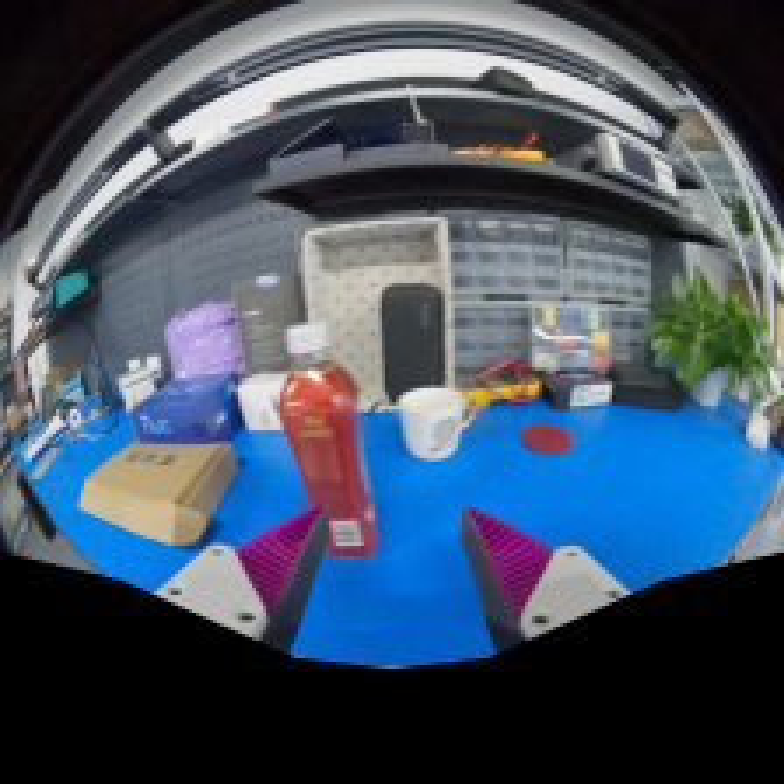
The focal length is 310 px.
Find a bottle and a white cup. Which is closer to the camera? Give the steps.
Bottle: at (316, 397), depth ≈ 19.6 cm
White cup: at (432, 418), depth ≈ 37.8 cm
Compare the depths: 19.6 < 37.8
Closer to the camera: bottle
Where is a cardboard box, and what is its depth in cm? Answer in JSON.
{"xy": [166, 495], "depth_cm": 25.2}
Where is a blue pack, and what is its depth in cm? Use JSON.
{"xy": [201, 411], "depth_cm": 41.9}
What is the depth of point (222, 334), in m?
0.592
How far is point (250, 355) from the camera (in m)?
0.566
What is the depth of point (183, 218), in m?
0.700
